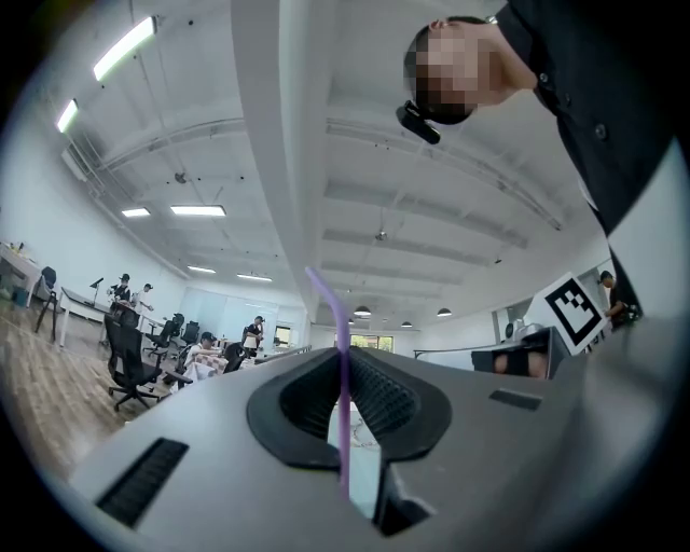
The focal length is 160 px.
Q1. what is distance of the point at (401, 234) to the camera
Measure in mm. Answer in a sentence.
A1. From where the picture was taken, the point at (401, 234) is about 3966 millimeters away.

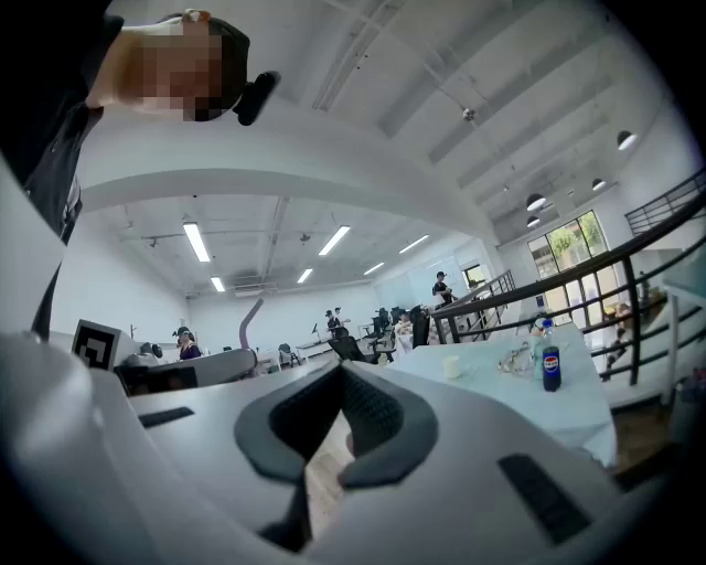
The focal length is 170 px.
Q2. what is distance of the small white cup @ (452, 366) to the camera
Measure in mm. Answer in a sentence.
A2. From where the picture was taken, the small white cup @ (452, 366) is about 697 millimeters away.

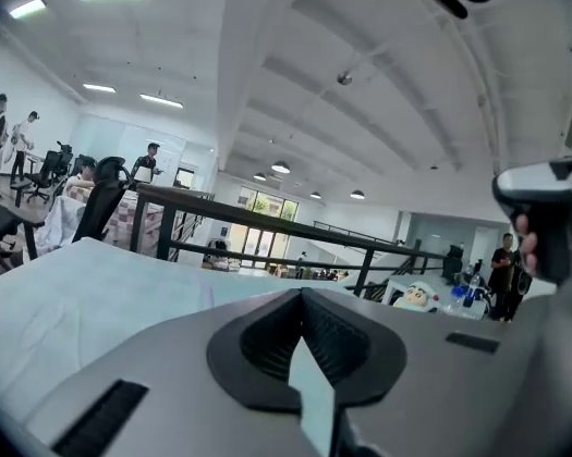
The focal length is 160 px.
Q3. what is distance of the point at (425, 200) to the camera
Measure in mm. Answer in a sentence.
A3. From where the picture was taken, the point at (425, 200) is about 4447 millimeters away.

